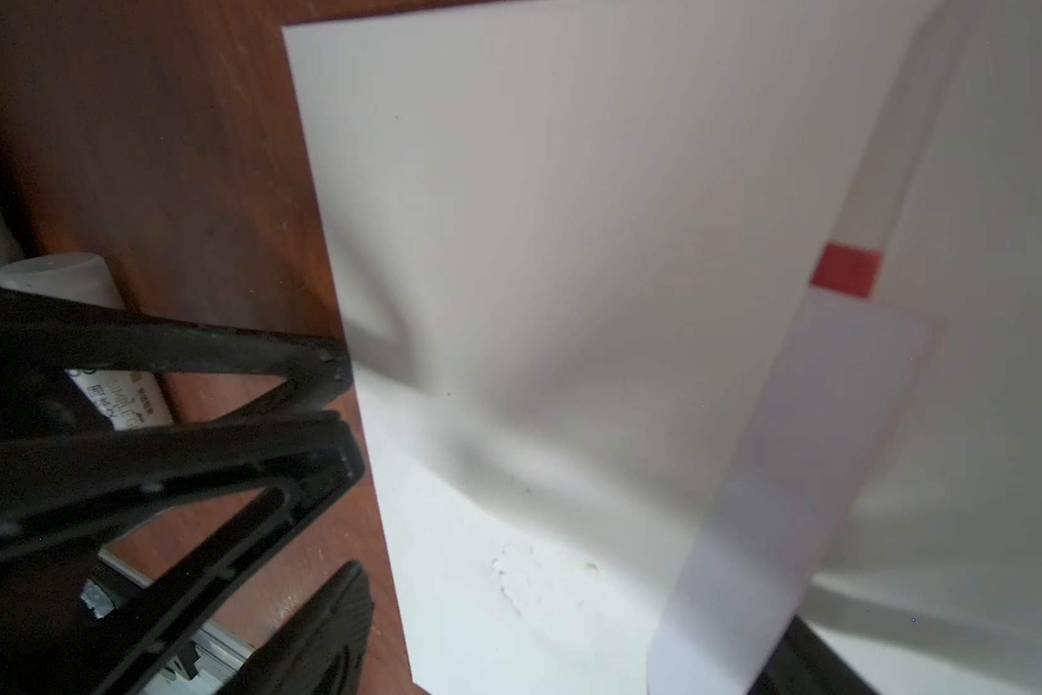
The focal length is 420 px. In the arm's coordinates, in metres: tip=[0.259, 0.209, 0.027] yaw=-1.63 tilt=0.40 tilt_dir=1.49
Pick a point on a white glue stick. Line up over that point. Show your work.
White glue stick: pixel (73, 276)
Spot straight below the gripper: (560, 521)
Error right in the picture ≈ -0.168 m
Error up in the picture ≈ 0.043 m
Picture right, in the arm's axes = (cos(yaw), sin(yaw)) = (cos(-1.63), sin(-1.63)) = (-0.059, -0.998)
Picture up, in the arm's axes = (-sin(yaw), cos(yaw)) = (0.998, -0.059)
Move = error right · picture right + error up · picture up = -0.168 · (-0.059, -0.998) + 0.043 · (0.998, -0.059) = (0.053, 0.165) m
New position = tip + move = (0.259, 0.209) + (0.053, 0.165) = (0.312, 0.374) m
Distance to move = √(0.053² + 0.165²) = 0.173 m
Lined up before the move (within 0.02 m)? 0.173 ≥ 0.02, so no
